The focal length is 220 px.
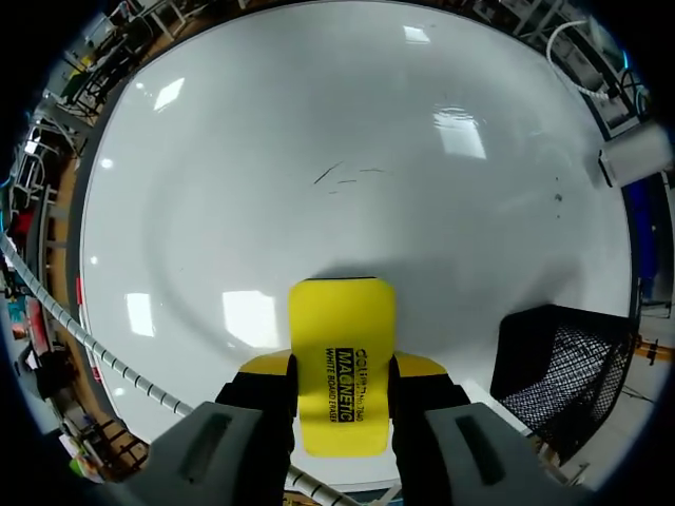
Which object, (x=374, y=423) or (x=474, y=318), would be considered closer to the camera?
(x=374, y=423)

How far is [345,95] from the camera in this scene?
0.447ft

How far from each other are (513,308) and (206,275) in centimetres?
22.1

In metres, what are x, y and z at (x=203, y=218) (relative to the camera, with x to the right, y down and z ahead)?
(-0.098, -0.028, 0.132)

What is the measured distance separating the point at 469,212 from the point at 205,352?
210 millimetres

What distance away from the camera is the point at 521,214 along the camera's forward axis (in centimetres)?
13.1

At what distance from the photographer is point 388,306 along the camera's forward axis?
0.093 meters

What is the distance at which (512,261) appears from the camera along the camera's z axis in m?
0.129

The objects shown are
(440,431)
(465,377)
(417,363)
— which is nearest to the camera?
(440,431)

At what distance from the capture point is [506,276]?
129 millimetres

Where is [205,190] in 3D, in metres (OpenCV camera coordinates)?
(-0.100, -0.049, 0.133)

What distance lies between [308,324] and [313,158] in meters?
0.102

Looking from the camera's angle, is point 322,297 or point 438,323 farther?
point 438,323

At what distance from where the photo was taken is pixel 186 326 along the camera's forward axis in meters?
0.129

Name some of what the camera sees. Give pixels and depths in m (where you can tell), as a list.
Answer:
- eraser [340,359]: 0.088 m
- mesh holder [564,364]

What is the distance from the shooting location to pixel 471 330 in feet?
0.417

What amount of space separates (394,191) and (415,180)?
0.053 feet

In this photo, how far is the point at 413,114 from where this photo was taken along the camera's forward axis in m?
0.135
